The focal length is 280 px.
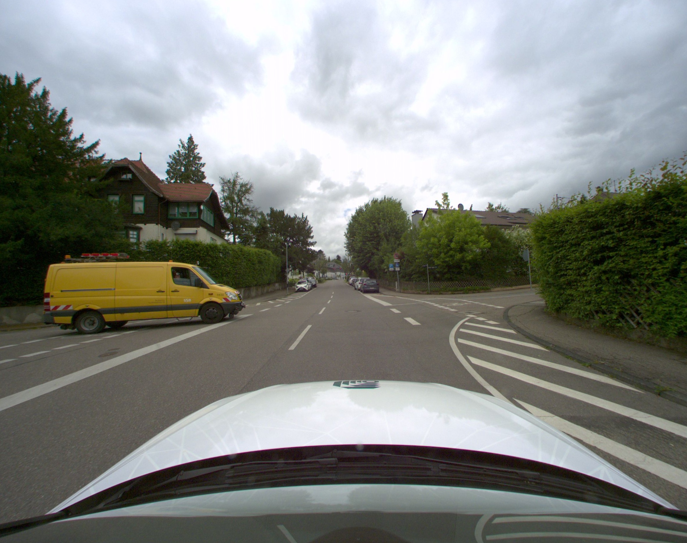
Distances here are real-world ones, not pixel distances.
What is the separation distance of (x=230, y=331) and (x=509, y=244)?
23080 millimetres

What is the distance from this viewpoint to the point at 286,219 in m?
40.4

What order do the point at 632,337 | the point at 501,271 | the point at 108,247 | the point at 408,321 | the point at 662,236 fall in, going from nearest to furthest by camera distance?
1. the point at 662,236
2. the point at 632,337
3. the point at 408,321
4. the point at 108,247
5. the point at 501,271

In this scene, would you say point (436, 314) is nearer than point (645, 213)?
No

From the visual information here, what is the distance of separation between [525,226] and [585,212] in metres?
2.66

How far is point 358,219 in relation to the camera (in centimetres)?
4669

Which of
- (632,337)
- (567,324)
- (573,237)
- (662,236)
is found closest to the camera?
(662,236)

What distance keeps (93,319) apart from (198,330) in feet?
12.4

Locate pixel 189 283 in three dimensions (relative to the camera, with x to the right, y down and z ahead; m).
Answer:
(-6.11, 0.49, 11.38)

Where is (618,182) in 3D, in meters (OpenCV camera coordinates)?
(5.90, -1.87, 5.84)

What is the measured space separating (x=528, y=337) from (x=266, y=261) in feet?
89.2

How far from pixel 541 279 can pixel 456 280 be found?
1666cm

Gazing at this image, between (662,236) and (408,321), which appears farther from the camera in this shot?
(408,321)

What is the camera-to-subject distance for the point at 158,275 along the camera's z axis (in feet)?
33.0

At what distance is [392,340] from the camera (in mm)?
6507

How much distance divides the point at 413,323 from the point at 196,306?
7.67 meters

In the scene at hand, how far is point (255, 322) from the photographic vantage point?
10327mm

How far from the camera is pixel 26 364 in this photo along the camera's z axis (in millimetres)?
5880

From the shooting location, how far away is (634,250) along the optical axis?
5142 millimetres

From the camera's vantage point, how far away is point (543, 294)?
25.6ft

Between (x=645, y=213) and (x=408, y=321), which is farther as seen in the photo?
(x=408, y=321)

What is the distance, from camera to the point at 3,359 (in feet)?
21.4

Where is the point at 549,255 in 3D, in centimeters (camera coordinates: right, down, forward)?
(572, -44, 762)
